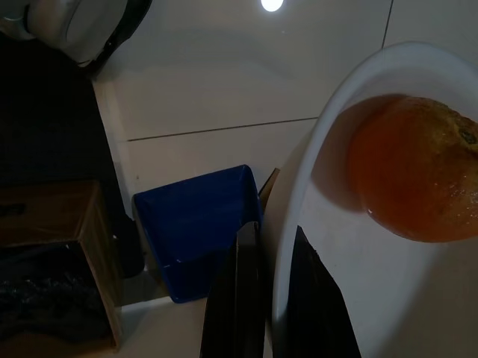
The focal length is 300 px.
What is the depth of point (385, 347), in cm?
14.3
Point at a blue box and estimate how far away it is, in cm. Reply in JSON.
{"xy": [193, 223], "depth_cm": 82.2}
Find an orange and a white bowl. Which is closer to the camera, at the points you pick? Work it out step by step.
Orange: pixel (414, 180), depth ~ 10.8 cm
White bowl: pixel (318, 145), depth ~ 7.3 cm
Compare the depths: 7.3 < 10.8
Closer to the camera: white bowl
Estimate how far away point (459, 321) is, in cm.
14.6
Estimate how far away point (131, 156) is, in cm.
65.8
